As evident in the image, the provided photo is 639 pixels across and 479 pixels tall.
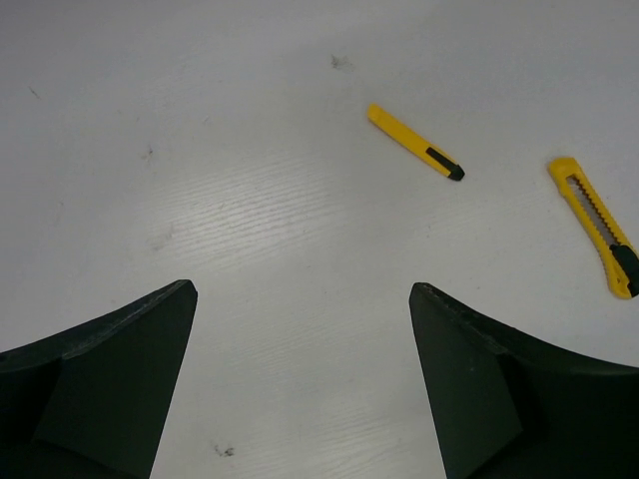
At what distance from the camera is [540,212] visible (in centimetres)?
33.0

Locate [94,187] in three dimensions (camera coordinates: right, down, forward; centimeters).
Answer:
(-20.3, -5.4, 35.6)

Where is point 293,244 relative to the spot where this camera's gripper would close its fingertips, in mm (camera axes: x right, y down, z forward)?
(-14, -18, 190)

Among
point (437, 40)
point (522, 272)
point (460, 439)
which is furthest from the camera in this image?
point (437, 40)

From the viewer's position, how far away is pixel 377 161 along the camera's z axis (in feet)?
1.126

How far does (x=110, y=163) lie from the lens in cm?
35.8

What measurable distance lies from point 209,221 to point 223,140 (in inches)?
2.95

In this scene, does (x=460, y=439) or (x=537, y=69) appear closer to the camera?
(x=460, y=439)

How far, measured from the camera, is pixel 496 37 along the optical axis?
34.9 cm

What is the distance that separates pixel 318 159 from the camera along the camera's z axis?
0.347 m

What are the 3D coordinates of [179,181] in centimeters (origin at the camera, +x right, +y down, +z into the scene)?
(-12.3, -5.8, 35.2)

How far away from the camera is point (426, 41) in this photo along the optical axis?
13.89 inches

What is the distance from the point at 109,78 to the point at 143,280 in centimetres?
19.7

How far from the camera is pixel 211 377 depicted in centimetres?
33.2

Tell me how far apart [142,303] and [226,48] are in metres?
0.322

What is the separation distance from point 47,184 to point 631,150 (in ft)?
1.715

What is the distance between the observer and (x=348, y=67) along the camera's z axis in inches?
13.96

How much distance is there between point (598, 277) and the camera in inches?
12.66

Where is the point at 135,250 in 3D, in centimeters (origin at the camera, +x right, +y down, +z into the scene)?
(-16.1, 0.5, 34.7)

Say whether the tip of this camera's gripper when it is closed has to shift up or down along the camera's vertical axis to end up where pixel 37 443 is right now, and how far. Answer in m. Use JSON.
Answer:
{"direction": "down", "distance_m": 0.018}

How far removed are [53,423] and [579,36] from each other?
45.2 cm

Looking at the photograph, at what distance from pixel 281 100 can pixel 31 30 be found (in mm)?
260

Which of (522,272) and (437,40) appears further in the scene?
(437,40)

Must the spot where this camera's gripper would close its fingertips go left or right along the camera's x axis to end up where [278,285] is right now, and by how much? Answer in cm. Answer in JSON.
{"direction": "left", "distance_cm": 2.7}

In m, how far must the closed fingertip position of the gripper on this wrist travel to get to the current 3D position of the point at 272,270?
0.192

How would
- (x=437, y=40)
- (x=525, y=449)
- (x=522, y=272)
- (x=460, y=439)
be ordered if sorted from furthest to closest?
(x=437, y=40) → (x=522, y=272) → (x=460, y=439) → (x=525, y=449)

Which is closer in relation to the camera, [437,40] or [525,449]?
[525,449]
